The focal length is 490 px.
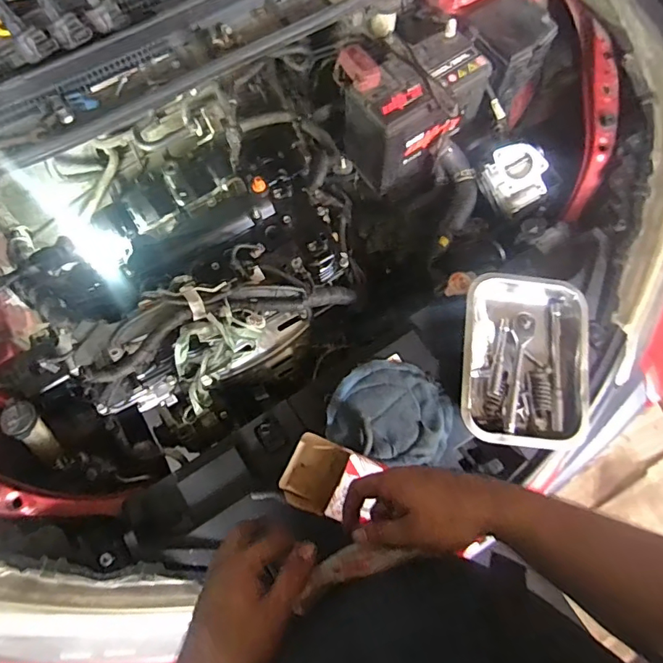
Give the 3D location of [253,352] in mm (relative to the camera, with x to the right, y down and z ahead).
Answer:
(-144, 38, 901)

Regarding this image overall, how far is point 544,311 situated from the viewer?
2.641 feet

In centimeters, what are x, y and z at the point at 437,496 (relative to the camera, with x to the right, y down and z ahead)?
(8.5, 13.2, 39.2)

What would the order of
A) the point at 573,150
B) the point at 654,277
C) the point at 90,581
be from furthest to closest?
the point at 573,150
the point at 654,277
the point at 90,581

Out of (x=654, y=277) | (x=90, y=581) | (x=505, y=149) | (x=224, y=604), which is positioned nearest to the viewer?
(x=224, y=604)

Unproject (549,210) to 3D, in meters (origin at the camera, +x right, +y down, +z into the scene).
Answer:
(0.412, -0.229, 0.925)

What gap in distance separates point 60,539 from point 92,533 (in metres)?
0.041

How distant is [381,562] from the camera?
0.416 m

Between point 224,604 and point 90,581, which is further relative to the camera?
point 90,581

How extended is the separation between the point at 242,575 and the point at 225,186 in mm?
704

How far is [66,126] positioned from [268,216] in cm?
31.7

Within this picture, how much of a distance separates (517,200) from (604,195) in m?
0.143

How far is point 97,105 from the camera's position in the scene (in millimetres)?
732

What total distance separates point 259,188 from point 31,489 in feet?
1.875

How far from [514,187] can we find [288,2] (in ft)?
1.656

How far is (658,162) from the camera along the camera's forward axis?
83.7cm

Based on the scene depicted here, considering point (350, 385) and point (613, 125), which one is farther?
point (613, 125)

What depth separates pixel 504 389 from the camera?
2.472 ft

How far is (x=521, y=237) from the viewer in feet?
2.863

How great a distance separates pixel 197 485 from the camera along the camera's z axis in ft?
2.434

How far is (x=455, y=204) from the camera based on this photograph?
0.911 meters

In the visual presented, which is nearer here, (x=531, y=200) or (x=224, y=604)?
(x=224, y=604)

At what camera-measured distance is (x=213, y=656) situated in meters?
0.347
